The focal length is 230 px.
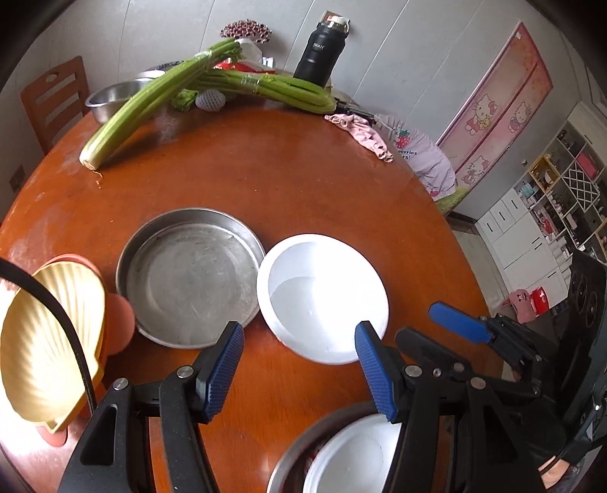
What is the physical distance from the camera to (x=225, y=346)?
0.095 m

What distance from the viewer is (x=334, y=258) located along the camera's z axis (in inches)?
8.26

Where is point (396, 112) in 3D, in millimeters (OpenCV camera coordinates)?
(554, -887, 1063)

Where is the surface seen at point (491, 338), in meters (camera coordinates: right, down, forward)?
(0.146, 0.056, 0.127)

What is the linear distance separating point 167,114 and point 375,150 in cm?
45.6

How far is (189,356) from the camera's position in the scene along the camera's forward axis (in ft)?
0.527

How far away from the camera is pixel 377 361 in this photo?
0.280 ft

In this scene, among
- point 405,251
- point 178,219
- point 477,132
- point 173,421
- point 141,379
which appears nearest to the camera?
point 173,421

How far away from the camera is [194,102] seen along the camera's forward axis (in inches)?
14.40

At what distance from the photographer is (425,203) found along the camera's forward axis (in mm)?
447

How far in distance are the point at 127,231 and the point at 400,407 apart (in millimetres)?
267

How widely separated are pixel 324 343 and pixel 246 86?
0.493 m

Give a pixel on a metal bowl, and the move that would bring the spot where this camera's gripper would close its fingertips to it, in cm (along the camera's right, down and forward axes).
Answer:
(292,459), offset (-0.5, 8.6, -2.3)

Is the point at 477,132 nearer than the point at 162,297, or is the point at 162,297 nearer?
the point at 162,297

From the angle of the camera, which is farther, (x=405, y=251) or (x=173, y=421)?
(x=405, y=251)

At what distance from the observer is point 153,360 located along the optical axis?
0.483 ft

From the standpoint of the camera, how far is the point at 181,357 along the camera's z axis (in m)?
0.158

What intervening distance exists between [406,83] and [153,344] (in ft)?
4.806
